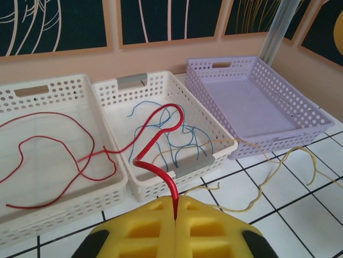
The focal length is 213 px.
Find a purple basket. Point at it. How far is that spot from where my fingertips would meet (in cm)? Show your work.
Where the fingertips would meet: pixel (173, 207), depth ≈ 9.4 cm
Purple basket: pixel (284, 134), depth ≈ 43.8 cm
Forward = object depth - fingertip depth = 43.8 - 9.4 = 34.4 cm
Right of the fingertips ≈ 23.5 cm
Down from the fingertips ≈ -2.5 cm
Distance = √(forward² + right² + down²) = √(34.4² + 23.5² + (-2.5)²) = 41.7 cm
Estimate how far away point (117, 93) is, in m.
0.529
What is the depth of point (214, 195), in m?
0.409
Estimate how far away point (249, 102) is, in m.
0.636
